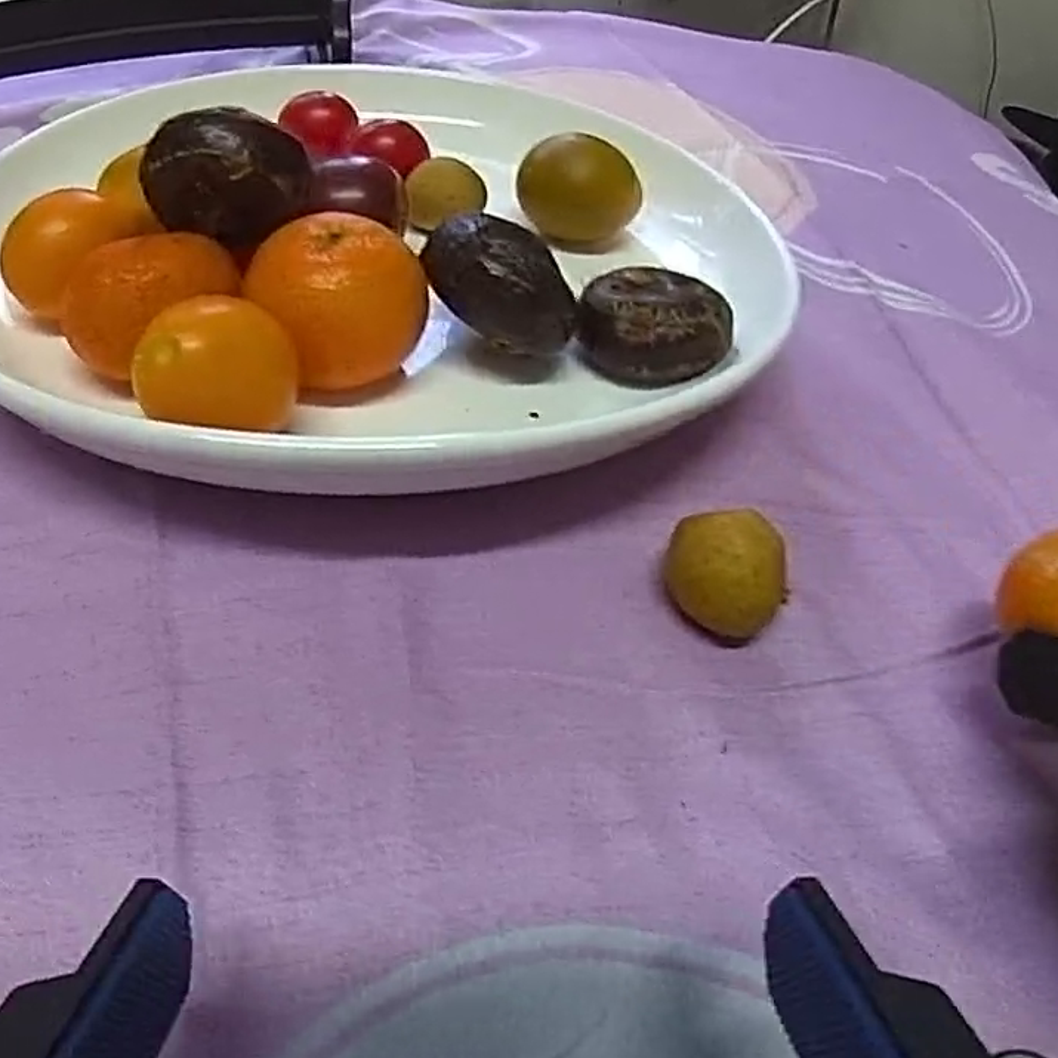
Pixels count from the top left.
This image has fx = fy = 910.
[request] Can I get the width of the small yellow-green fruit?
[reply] 2.8 cm
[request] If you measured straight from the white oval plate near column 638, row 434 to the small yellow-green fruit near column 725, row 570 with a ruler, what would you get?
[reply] 3.3 cm
